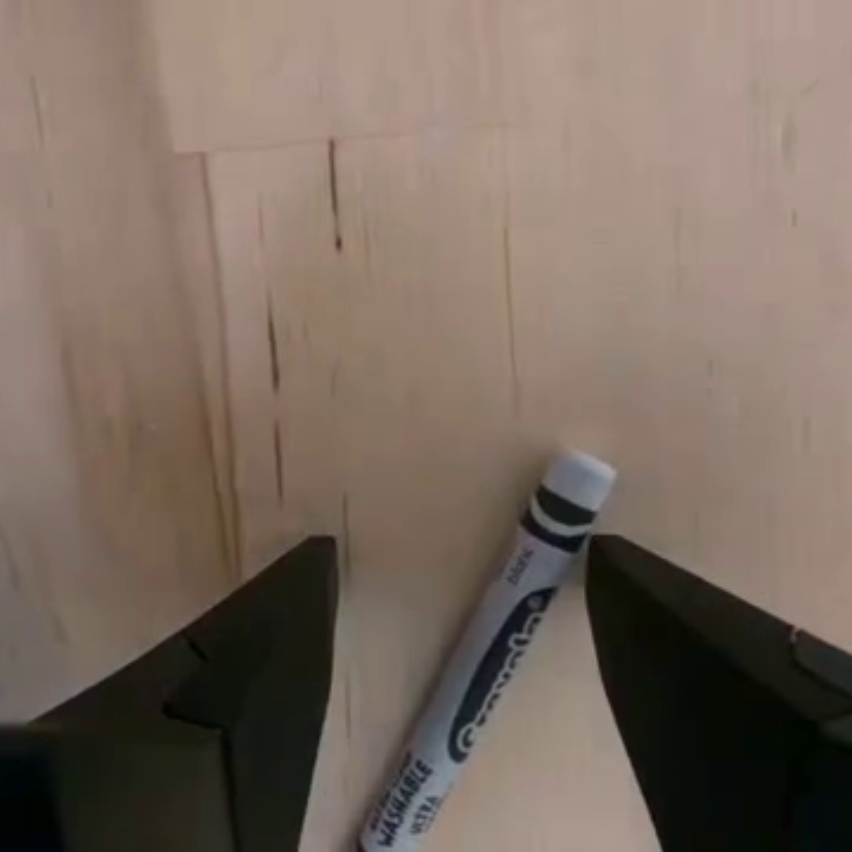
- How much space is there between your fingertips and the grey crayon @ (502, 659)?
- 1.4 centimetres
